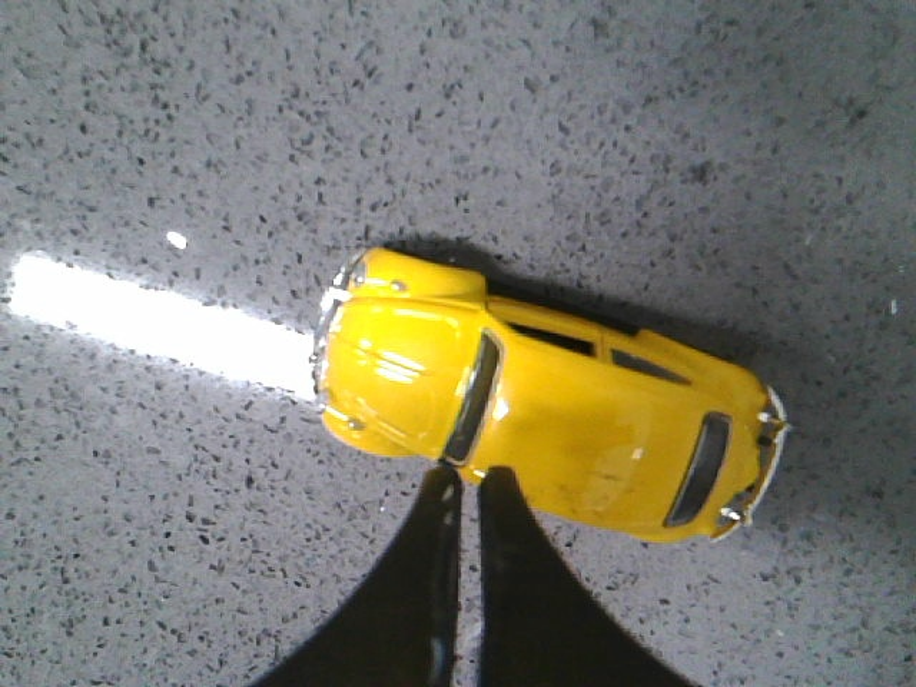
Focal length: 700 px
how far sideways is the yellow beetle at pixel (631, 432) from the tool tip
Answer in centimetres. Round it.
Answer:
3cm right.
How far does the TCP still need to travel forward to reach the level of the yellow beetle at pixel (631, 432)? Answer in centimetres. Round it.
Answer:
3cm.
